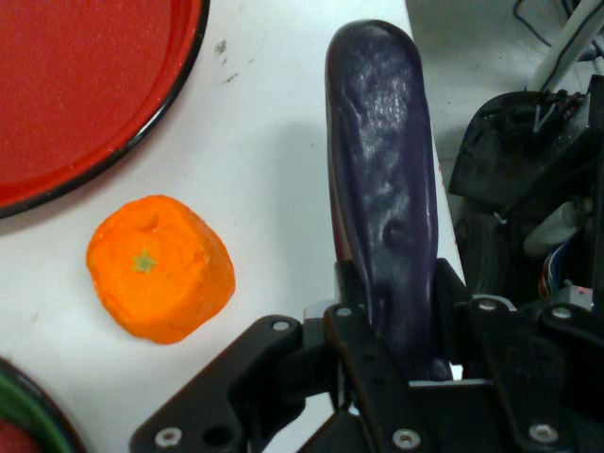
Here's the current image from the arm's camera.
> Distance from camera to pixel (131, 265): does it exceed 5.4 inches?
yes
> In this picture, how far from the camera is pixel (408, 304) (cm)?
17.7 centimetres
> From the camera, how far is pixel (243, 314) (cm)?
27.7 centimetres
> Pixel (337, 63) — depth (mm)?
198 millimetres
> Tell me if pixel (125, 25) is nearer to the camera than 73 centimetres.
yes
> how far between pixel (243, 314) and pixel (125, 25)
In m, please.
0.175 metres
